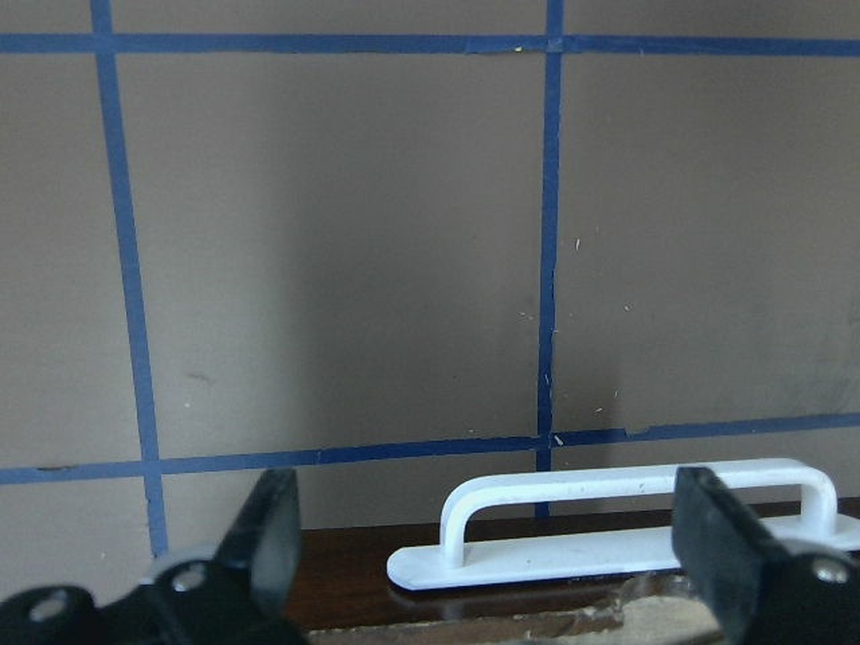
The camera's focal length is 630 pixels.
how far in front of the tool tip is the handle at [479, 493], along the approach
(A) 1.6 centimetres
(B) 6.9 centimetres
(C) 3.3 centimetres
B
